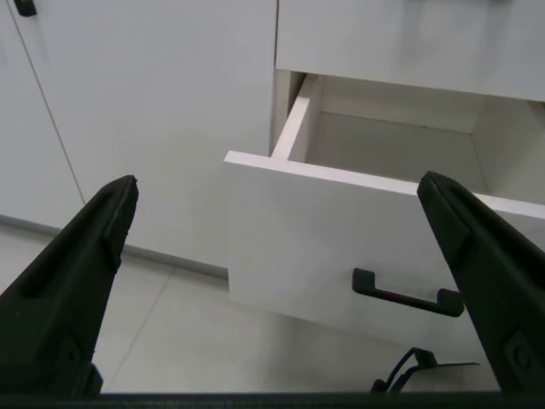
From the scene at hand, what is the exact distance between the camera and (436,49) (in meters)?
0.430

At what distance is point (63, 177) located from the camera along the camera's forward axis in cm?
68.5

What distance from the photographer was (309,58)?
1.521ft

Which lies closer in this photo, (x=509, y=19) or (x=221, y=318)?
(x=509, y=19)

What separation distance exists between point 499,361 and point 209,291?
746mm

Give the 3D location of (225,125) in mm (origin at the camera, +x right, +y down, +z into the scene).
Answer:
(-71, -116, 545)

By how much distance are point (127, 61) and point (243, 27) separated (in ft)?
0.583

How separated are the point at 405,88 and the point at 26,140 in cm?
68.0

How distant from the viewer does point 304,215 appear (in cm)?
34.6

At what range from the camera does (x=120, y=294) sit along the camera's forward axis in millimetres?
790

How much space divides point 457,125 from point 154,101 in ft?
1.724

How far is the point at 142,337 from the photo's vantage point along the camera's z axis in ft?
2.379

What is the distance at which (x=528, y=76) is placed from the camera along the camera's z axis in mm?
431

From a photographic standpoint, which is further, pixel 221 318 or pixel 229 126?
pixel 221 318

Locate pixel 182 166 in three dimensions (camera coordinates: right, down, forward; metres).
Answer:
(-0.150, -0.063, 0.608)

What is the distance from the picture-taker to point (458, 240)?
11.0 centimetres

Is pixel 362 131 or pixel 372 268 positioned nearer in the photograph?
pixel 372 268
